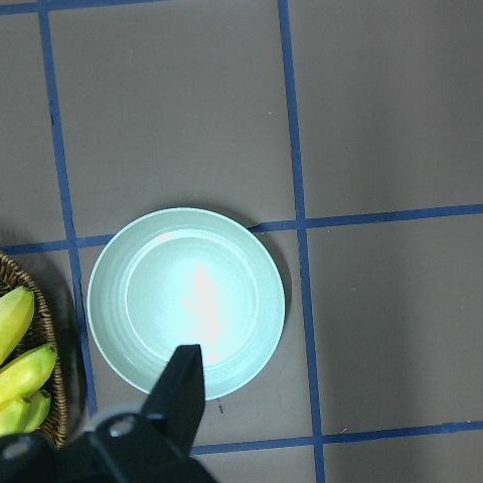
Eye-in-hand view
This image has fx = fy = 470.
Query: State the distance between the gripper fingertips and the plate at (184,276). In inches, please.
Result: 14.0 inches.
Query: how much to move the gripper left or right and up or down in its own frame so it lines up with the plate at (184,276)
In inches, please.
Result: Left 5.8 inches and down 2.6 inches.
